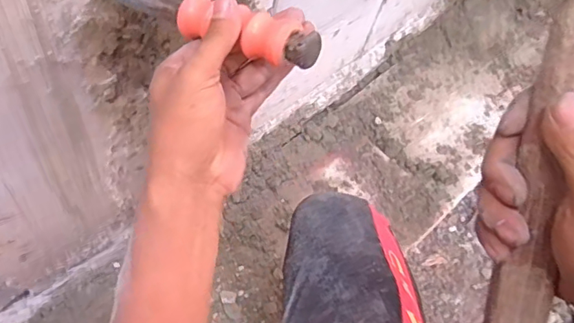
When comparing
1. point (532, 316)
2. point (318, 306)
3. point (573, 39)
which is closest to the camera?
point (573, 39)

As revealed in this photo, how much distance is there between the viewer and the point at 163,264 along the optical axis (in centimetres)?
29.6

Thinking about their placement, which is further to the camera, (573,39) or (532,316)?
(532,316)

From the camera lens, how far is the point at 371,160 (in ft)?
3.311

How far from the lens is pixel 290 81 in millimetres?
919

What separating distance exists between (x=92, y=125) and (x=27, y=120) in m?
0.092

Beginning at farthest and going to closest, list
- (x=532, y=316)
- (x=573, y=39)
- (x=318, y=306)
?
(x=318, y=306), (x=532, y=316), (x=573, y=39)

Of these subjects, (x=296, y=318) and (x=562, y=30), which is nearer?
(x=562, y=30)

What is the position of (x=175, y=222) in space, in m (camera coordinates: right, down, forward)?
(-0.071, 0.038, 0.300)

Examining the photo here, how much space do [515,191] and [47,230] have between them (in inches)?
21.27

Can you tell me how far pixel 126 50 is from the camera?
479 mm

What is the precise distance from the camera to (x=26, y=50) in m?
0.381

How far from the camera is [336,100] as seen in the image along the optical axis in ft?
3.642

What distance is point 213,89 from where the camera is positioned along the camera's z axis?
302 mm

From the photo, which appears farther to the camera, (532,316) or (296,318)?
(296,318)

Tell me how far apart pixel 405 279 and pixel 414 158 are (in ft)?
1.595

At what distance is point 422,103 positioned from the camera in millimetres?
1152

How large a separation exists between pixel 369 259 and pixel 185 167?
14.30 inches

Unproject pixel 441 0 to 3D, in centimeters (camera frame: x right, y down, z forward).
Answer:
(34.8, -38.0, 123.2)

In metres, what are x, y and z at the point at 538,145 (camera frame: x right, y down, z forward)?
(0.130, -0.009, 0.291)

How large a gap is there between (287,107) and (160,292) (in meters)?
0.718

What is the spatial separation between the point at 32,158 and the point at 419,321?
45.5 centimetres

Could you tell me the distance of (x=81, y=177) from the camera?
57.1cm
